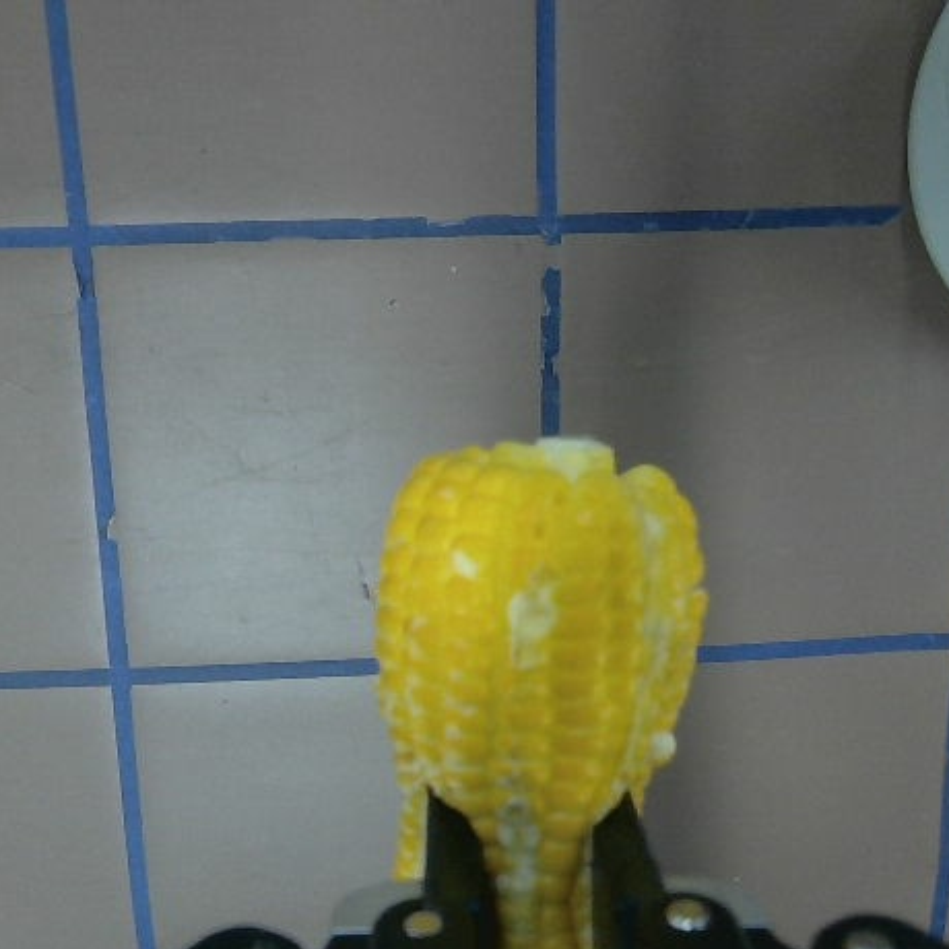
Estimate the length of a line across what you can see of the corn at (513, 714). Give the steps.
Physical size ≈ 4.8 cm
Edge pixels: (384, 714), (675, 714)
Apparent size = 675 − 384 = 291 px
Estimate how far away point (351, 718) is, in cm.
54.6
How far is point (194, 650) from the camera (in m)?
0.533
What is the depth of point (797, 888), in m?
0.581
